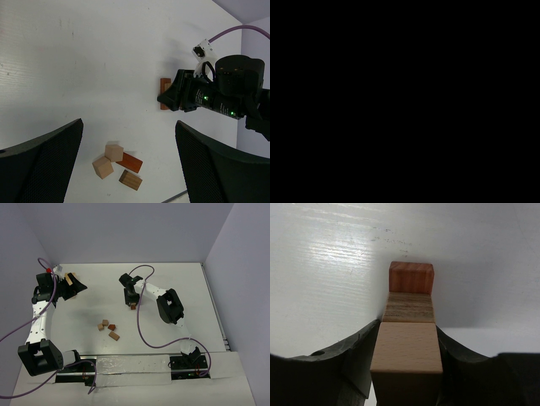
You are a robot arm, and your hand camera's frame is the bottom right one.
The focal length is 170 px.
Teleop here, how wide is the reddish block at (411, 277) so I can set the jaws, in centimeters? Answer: Around 2.0 cm.
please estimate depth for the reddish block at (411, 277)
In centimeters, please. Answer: Around 10.8 cm.
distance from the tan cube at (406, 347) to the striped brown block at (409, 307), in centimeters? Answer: Around 3.0 cm.
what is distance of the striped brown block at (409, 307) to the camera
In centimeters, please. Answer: Around 10.0 cm.
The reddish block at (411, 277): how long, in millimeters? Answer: Around 29 mm.
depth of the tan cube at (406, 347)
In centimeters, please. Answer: Around 7.6 cm.
